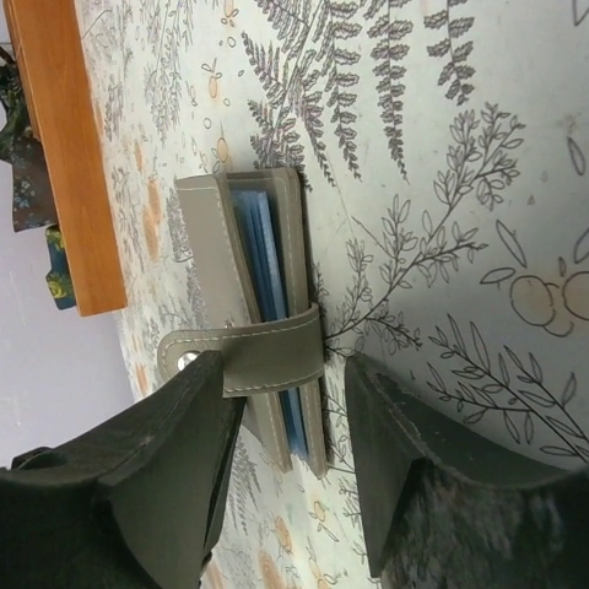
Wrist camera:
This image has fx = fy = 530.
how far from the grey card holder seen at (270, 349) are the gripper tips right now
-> 0.4 inches
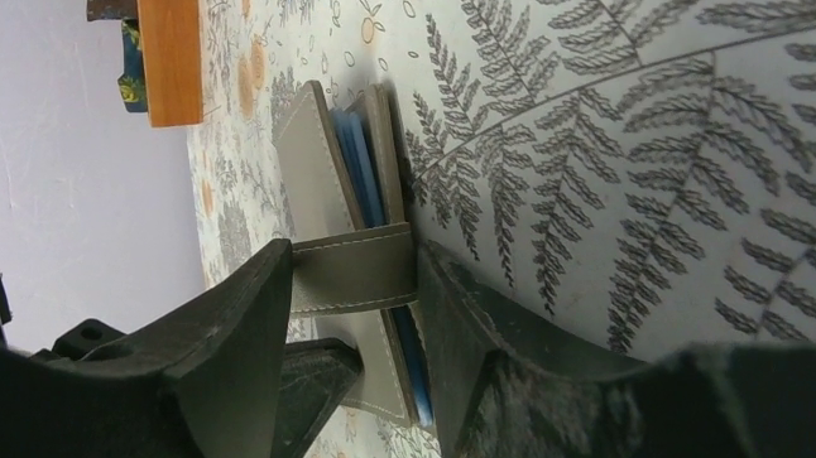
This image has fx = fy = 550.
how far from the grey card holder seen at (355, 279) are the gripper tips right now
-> 0.3 inches
